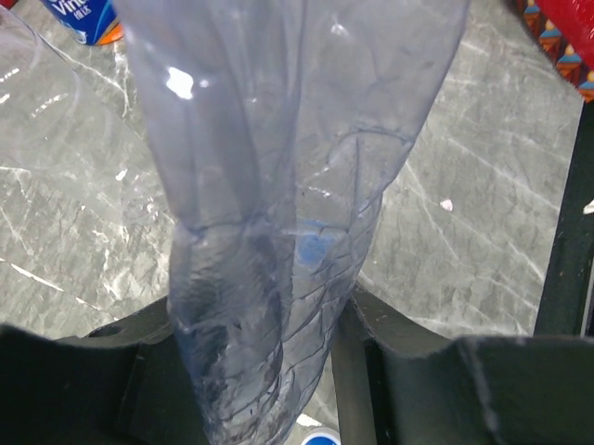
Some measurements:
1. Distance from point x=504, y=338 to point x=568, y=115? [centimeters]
About 32.4 cm.
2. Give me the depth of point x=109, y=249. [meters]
I'd say 0.300 m.
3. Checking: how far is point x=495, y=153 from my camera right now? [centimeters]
It's roughly 27.6 cm from the lens.
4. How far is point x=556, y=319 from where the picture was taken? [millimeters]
Somewhere near 230 mm.
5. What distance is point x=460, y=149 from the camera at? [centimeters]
Depth: 28.2 cm.
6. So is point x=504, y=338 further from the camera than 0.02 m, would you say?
yes
